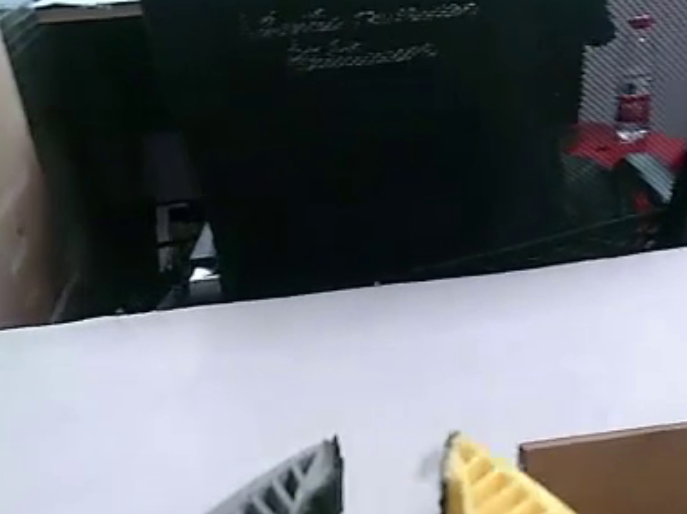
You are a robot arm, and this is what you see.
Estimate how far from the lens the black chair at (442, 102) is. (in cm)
Looks like 65.8 cm.
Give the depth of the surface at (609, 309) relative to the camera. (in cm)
Depth: 49.8 cm.
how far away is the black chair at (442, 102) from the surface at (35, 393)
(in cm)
approx 36.8 cm
